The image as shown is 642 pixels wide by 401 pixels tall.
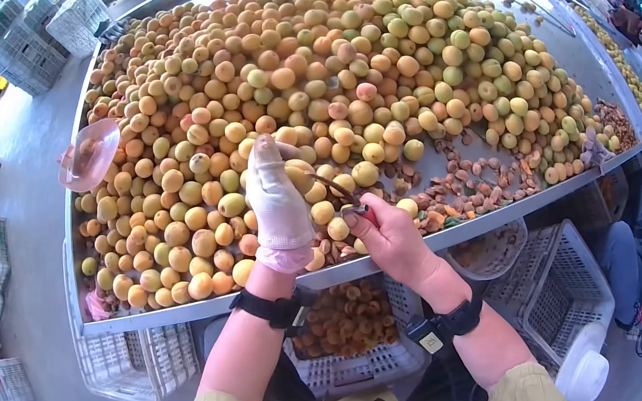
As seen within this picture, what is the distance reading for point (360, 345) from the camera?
69.2 centimetres

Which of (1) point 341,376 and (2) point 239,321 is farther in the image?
(1) point 341,376

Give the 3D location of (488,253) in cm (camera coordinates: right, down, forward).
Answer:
(51.3, 15.0, 69.2)

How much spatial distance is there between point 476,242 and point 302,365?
0.671 m

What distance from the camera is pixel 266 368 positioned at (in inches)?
10.36

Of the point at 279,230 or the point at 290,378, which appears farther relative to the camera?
the point at 290,378

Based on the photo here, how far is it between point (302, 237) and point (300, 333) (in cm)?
60.8

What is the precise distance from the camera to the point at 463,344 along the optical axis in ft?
0.869

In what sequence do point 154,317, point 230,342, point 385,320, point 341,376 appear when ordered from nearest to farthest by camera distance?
point 230,342 → point 154,317 → point 341,376 → point 385,320

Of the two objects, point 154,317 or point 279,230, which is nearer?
point 279,230

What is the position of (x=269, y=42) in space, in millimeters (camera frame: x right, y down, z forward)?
(-97, -317, 462)

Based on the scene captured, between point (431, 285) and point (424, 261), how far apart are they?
0.029 meters

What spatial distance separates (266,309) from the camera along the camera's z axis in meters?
0.267

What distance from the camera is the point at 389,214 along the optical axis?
289 mm

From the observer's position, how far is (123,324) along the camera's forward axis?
34.6 cm

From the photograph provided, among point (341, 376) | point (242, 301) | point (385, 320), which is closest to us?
point (242, 301)

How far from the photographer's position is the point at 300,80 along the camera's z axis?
1.515ft

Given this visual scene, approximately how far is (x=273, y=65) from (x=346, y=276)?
0.398 meters

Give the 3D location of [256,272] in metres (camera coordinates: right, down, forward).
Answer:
(-0.070, 0.078, 0.278)

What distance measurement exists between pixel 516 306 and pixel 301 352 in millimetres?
663

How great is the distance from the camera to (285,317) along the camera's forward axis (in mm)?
287

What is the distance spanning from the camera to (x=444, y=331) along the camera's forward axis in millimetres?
280

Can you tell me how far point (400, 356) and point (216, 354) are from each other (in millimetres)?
522
